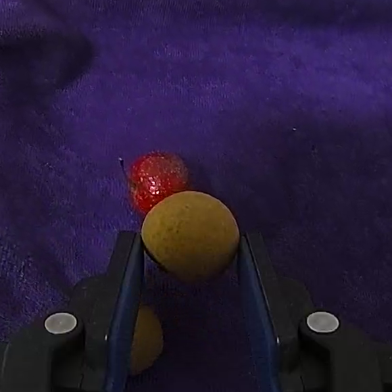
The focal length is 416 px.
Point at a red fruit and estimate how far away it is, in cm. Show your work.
Pixel: (156, 185)
Edges: (129, 194), (182, 162)
Size in pixels = √((182 - 129)² + (194 - 162)²) = 62 px
Actual size ≈ 2.2 cm
Depth = focal length · actual size / size in pixels = 416 · 2.2 / 62 = 14.8 cm
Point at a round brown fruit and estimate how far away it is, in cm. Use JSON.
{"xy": [189, 237], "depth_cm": 11.0}
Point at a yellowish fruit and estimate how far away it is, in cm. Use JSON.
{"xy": [146, 338], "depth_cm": 10.7}
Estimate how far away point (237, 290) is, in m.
0.136
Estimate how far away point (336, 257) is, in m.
0.147
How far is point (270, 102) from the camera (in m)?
0.192
